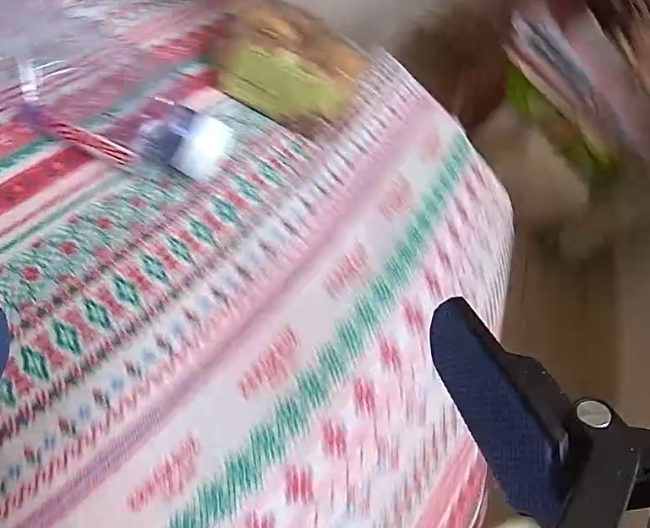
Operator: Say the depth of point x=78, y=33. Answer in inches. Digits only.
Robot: 10.3
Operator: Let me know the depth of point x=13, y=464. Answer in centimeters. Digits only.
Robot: 16.3
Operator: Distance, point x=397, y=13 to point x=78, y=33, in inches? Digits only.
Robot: 7.4
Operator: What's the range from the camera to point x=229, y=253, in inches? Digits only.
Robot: 10.2
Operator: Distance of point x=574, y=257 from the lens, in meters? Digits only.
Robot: 0.923
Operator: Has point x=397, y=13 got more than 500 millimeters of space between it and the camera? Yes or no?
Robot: no
